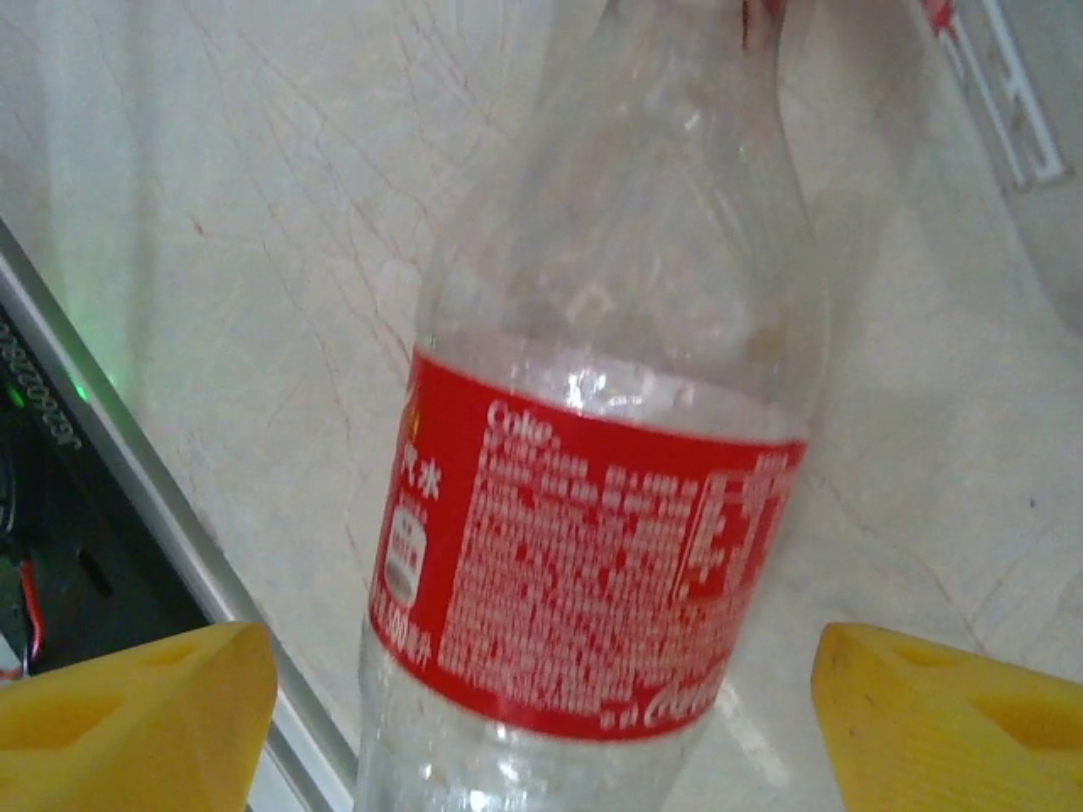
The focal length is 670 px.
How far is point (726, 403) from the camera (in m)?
0.09
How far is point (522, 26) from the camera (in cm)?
12.7
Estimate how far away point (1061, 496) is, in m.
0.11
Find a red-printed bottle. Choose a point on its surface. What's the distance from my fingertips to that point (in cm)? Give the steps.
Where the fingertips would meet: at (544, 658), depth ≈ 9.3 cm
Red-printed bottle: at (525, 655), depth ≈ 8.8 cm
Ahead = object depth - fingertip depth = 8.8 - 9.3 = -0.5 cm
Right of the fingertips ≈ -0.3 cm
Down from the fingertips ≈ -0.2 cm
Straight-line distance = √(ahead² + right² + down²) = √((-0.5)² + (-0.3)² + (-0.2)²) = 0.6 cm
